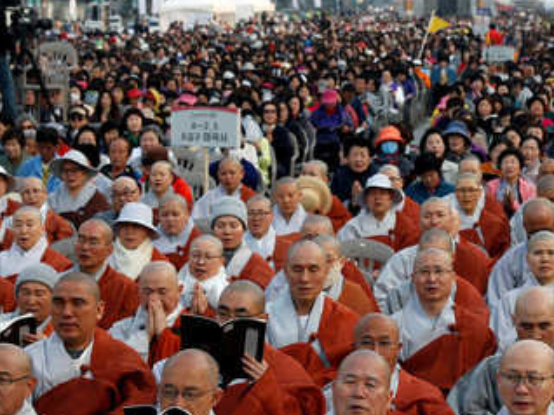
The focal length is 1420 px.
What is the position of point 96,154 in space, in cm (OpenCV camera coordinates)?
(-173, -51, 1386)

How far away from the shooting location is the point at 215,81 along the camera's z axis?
22149 mm

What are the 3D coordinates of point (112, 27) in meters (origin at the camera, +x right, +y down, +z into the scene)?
(-6.65, -7.31, 58.61)

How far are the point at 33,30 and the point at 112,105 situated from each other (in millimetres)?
1669

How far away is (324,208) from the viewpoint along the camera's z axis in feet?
38.9

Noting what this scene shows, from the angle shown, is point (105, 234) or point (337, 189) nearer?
point (105, 234)

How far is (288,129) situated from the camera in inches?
658

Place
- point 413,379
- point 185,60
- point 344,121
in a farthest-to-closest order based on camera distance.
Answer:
point 185,60
point 344,121
point 413,379

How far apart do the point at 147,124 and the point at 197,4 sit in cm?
3955

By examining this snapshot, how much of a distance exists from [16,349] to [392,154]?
9.92 meters

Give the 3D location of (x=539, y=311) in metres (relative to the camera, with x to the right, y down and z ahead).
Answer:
(1.19, 0.47, 6.36)

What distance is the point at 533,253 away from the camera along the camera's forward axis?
26.2 ft

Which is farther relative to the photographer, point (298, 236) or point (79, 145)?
point (79, 145)

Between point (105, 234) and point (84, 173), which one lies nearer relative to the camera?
point (105, 234)

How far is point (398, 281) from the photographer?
8.91m

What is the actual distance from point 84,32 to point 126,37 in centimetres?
324

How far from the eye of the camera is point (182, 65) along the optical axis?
29.5 metres

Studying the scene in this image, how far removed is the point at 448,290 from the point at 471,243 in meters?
2.41

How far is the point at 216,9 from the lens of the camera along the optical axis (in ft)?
181

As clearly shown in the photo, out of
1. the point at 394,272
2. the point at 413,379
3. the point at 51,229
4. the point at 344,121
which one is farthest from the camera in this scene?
the point at 344,121

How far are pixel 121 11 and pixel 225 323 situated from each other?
7582 cm

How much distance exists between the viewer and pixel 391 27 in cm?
6440

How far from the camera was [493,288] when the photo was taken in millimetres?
9139
